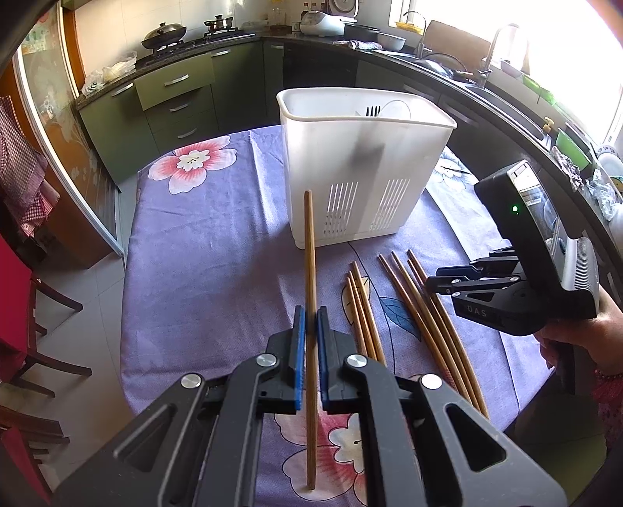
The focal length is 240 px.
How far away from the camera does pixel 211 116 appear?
54.19 inches

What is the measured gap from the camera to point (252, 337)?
8.31 inches

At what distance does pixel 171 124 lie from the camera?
123.0 cm

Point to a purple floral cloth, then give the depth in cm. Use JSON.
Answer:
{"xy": [203, 250], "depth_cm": 26.1}

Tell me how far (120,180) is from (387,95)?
1.840 metres

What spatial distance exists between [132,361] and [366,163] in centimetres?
29.6

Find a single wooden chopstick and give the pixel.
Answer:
(310,250)

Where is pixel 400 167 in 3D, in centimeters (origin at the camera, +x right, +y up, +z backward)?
(7.6, 7.4, -18.3)

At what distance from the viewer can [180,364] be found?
191 millimetres

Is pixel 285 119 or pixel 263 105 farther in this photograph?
pixel 263 105

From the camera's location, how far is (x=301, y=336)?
9.8cm

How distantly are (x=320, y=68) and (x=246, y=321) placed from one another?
122.8cm

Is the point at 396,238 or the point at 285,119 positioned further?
the point at 396,238

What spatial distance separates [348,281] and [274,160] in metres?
0.227

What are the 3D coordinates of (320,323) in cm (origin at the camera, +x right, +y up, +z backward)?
(0.5, -3.1, -10.6)

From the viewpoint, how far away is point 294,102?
0.167 metres

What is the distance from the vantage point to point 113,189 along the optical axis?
122.7 cm

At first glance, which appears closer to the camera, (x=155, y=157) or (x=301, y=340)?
(x=301, y=340)

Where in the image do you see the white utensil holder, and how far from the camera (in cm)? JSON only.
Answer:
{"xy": [362, 172], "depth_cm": 18.0}

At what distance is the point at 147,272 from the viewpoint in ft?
0.790
